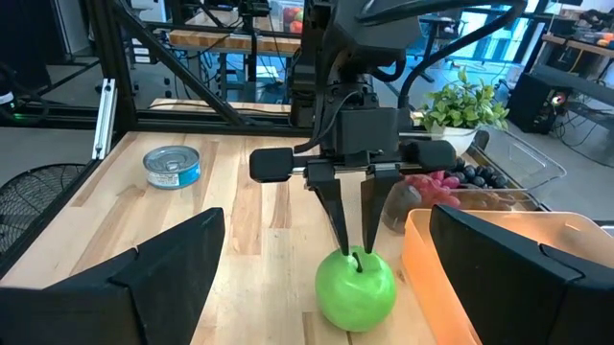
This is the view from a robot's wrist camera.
* **wrist-cam gripper alignment to the green apple at x=355, y=277:** Right: 1.4 inches, down: 5.6 inches
* **the can horizontal side vs hand:** Left
* **the can forward offset from the fingertips along the approach axis:** 14.5 inches
* **the green apple at x=355, y=277 camera range:** 11.5 inches
